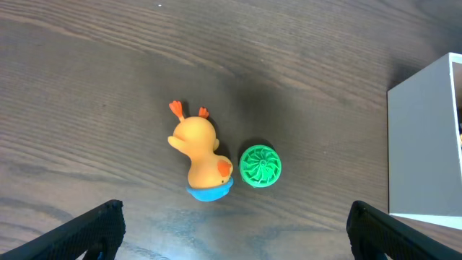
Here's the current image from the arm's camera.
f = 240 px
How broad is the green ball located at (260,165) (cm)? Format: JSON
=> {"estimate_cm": 5.2}
